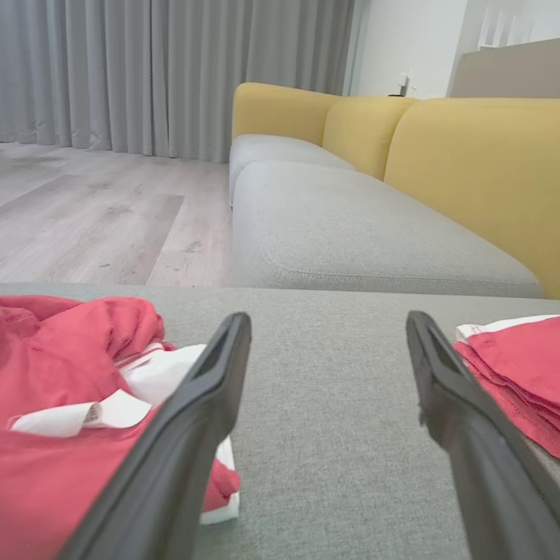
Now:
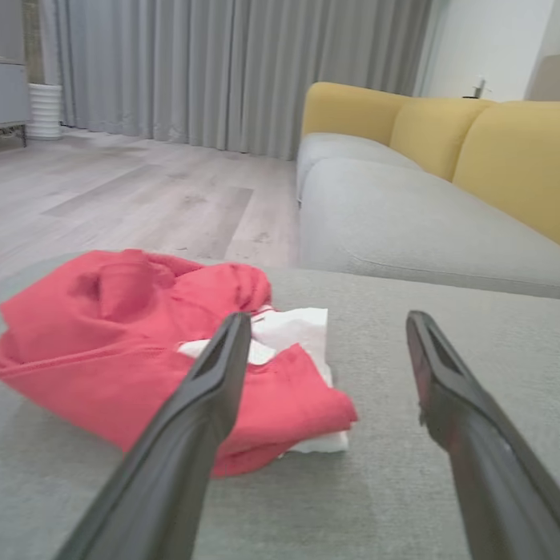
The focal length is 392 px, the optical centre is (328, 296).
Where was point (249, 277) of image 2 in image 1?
[131, 313]
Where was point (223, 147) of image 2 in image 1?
[150, 153]
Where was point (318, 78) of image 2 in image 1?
[246, 78]
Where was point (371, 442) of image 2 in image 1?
[269, 500]
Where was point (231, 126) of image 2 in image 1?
[157, 131]
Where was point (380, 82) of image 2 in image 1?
[309, 81]
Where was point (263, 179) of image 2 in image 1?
[194, 185]
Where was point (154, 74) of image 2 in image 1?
[67, 77]
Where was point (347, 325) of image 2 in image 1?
[255, 354]
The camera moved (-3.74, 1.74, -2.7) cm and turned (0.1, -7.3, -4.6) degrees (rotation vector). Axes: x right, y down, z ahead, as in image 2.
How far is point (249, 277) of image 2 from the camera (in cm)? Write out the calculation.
Same point in image 1: (131, 313)
Lens distortion: small
Corrected for the turn = (131, 313) rotated by (-0.1, 7.3, 4.6) degrees = (189, 300)
Parallax in x = 189 - 249 = -60 px
Pixels from centre = 189 - 328 = -139 px
Depth = (focal length · move right - pixels from centre · move ahead) / parallax = (392 · (-3.74) - (-139) · (-2.7)) / (-60) = (-1466.08 - 375.3) / (-60) = -1841.38 / (-60) = 30.7 cm
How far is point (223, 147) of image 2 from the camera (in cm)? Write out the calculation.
Same point in image 1: (150, 153)
Lens distortion: small
Corrected for the turn = (150, 153) rotated by (-0.1, 7.3, 4.6) degrees = (218, 149)
Parallax in x = 218 - 223 = -5 px, too small to triangulate
Depth by eye ≈ 347.6 cm
